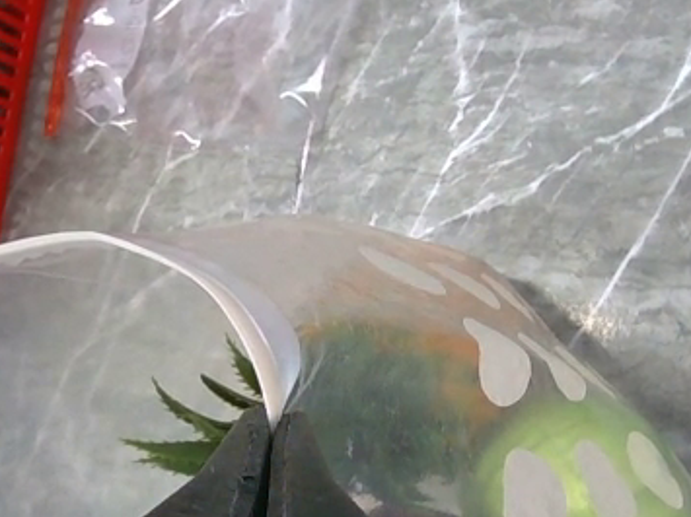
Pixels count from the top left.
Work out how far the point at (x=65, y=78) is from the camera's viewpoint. about 582 mm
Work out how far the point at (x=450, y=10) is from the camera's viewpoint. about 435 mm
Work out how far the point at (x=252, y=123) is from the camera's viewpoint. about 488 mm
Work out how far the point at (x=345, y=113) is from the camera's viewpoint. about 455 mm
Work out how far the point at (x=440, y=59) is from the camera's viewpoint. about 432 mm
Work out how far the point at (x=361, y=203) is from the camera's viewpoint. about 439 mm
